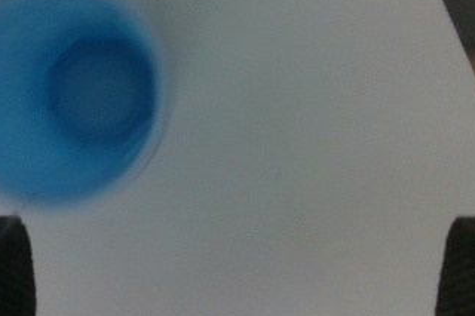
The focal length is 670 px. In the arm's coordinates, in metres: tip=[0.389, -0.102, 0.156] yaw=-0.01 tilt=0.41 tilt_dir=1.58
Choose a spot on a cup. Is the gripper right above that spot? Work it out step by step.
Cup: pixel (54, 91)
Spot straight below the gripper: (218, 198)
Offset right in the image ≈ -0.065 m
Offset up in the image ≈ 0.043 m
Image right, in the arm's axes = (cos(yaw), sin(yaw)) = (cos(-0.01), sin(-0.01)) = (1.000, -0.010)
Image up, in the arm's axes = (-sin(yaw), cos(yaw)) = (0.010, 1.000)
Move = offset right × image right + offset up × image up = -0.065 × (1.000, -0.010) + 0.043 × (0.010, 1.000) = (-0.065, 0.044) m
New position = tip + move = (0.389, -0.102) + (-0.065, 0.044) = (0.324, -0.058) m
Length of the move = √((-0.065)² + 0.044²) = 0.078 m
Lined up (within 0.02 m)? 0.078 ≥ 0.02, so no
